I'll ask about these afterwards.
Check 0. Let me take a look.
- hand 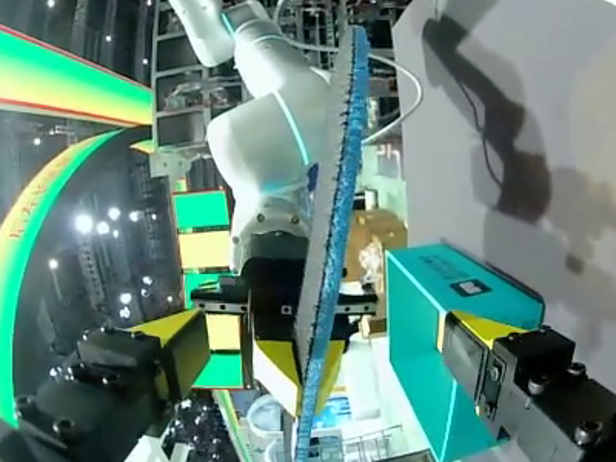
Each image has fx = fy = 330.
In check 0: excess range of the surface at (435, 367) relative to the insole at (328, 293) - 59.1 centimeters
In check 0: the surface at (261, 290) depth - 22.4 centimeters
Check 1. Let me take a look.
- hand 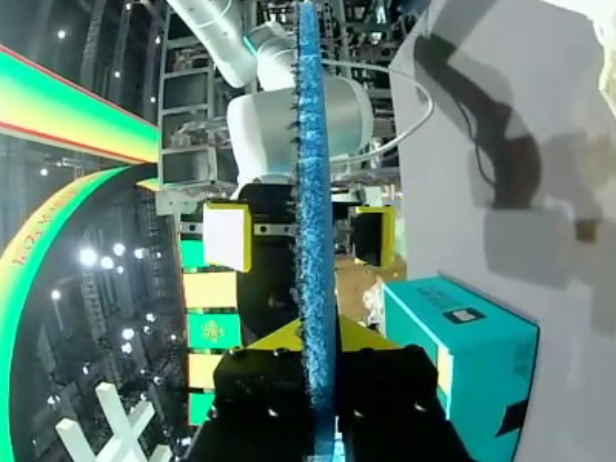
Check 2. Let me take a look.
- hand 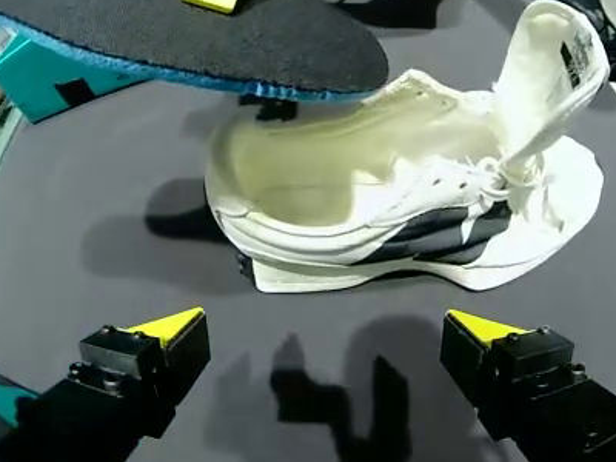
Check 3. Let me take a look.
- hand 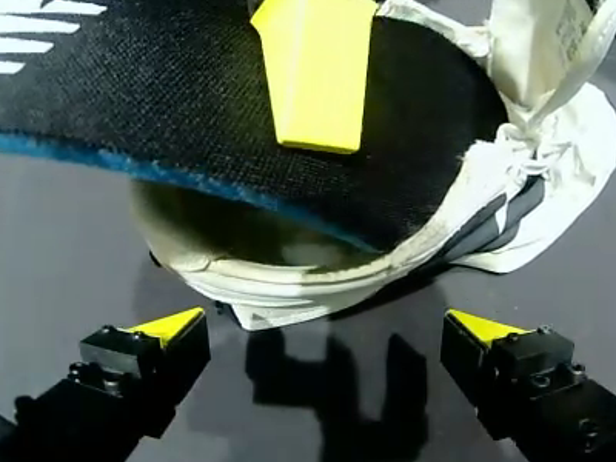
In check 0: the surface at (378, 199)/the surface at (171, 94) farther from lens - The surface at (378, 199)
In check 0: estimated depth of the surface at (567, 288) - 31.0 centimeters
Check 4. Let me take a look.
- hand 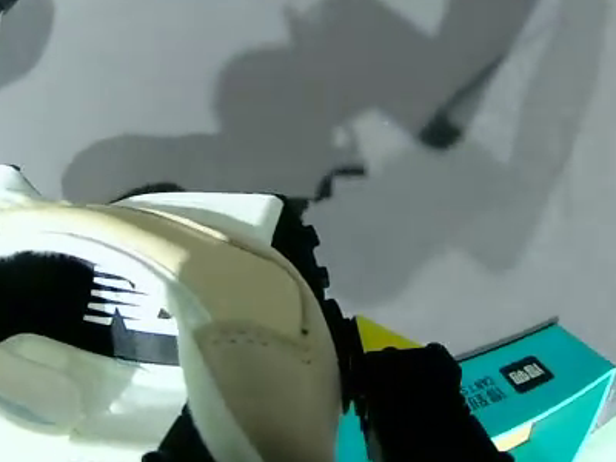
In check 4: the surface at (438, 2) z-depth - 27.2 centimeters
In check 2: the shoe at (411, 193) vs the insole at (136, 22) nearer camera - The insole
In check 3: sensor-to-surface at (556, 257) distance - 16.7 centimeters
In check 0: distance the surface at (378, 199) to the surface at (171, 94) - 303.7 centimeters
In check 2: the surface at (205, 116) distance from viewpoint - 31.7 centimeters
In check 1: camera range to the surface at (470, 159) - 51.9 centimeters
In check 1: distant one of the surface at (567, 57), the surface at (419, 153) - The surface at (419, 153)
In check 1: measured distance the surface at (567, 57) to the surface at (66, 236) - 585.9 centimeters
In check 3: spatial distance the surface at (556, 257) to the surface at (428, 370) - 11.1 centimeters
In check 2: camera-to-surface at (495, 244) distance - 17.8 centimeters
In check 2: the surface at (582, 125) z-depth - 24.9 centimeters
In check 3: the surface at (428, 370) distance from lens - 16.3 centimeters
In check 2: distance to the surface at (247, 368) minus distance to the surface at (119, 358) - 15.3 centimeters
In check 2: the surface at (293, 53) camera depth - 10.2 centimeters
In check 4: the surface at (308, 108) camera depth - 30.2 centimeters
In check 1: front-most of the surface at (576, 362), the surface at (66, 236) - The surface at (576, 362)
